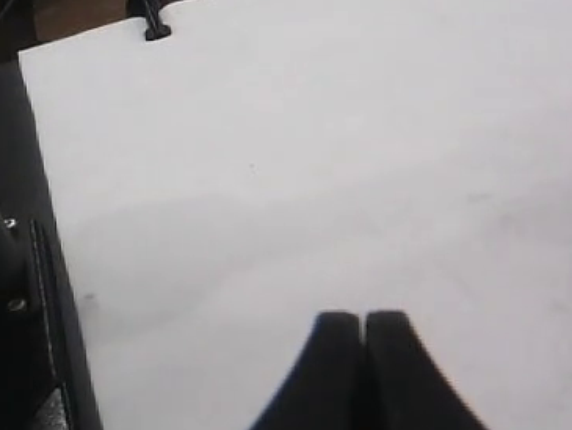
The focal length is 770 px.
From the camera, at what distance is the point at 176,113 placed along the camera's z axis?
1.780ft

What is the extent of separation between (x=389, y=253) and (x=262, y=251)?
0.07m

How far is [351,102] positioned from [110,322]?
0.21 m

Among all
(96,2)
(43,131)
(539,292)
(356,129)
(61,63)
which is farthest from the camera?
(96,2)

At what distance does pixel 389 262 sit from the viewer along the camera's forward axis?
0.38 meters

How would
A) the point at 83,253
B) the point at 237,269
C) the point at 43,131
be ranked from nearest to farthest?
the point at 237,269 < the point at 83,253 < the point at 43,131

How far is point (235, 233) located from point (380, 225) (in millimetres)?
79

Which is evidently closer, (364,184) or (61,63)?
(364,184)

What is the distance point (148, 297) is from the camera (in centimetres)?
39.8

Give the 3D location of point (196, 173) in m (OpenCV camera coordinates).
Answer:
(-0.055, -0.026, 0.478)

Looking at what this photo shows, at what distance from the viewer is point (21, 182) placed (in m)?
0.51

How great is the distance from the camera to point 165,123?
53.6cm

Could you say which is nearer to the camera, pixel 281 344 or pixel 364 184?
pixel 281 344

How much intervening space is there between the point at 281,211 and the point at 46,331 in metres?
0.13

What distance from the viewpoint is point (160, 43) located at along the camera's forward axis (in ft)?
2.11

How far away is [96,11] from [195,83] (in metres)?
1.51

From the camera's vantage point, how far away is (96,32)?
0.69m

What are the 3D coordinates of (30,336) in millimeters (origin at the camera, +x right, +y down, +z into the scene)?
(-119, 56, 383)

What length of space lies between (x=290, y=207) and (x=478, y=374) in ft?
0.51

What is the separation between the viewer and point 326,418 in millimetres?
86

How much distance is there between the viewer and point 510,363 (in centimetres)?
31.7

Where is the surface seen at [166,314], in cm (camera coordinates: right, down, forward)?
(-5.7, 4.8, 38.6)

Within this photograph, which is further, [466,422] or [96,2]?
[96,2]
